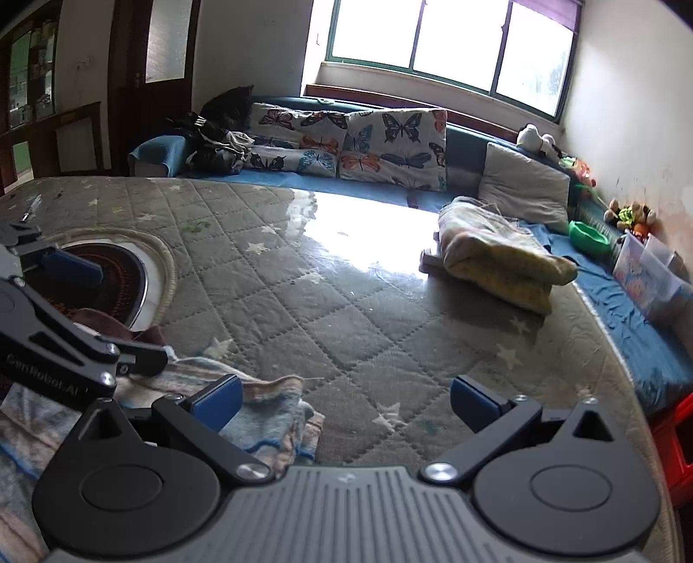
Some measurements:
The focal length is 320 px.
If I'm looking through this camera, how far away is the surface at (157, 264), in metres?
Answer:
0.29
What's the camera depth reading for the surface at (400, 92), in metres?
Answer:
2.06
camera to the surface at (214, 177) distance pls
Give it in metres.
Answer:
1.31
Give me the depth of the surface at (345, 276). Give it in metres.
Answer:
0.31
